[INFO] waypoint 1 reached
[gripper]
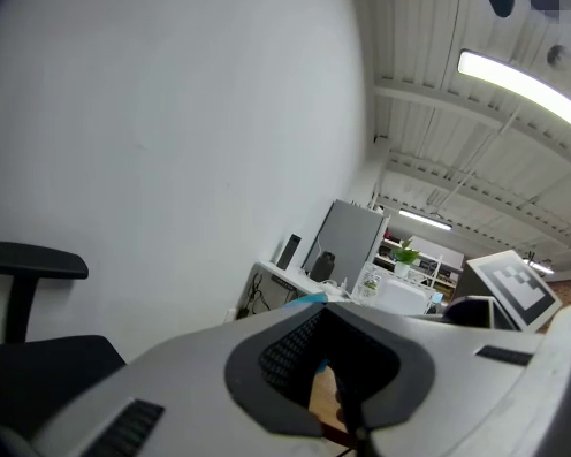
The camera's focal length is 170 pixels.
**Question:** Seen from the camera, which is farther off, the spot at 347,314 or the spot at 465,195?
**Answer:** the spot at 465,195

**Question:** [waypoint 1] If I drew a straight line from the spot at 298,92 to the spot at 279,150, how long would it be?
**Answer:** About 29.6 cm apart.

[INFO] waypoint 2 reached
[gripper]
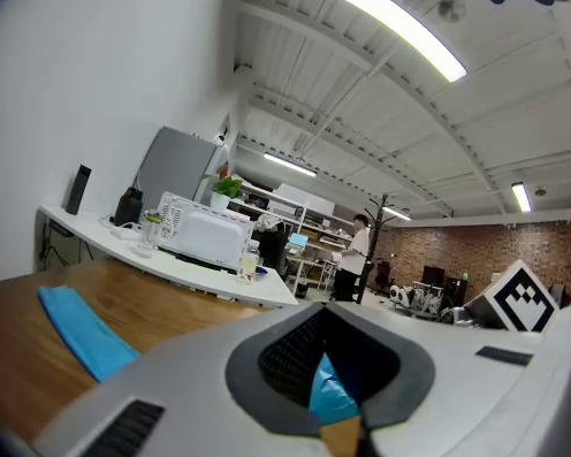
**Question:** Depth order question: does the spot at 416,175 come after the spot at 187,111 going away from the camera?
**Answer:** Yes

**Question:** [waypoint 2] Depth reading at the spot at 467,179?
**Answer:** Estimated at 192.5 cm.

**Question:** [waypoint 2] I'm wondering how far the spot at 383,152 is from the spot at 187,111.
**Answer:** Close to 284.2 cm.

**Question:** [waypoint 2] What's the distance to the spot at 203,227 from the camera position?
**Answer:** Looks like 75.7 cm.

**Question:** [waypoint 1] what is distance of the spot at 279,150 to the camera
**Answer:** Depth: 76.7 cm.

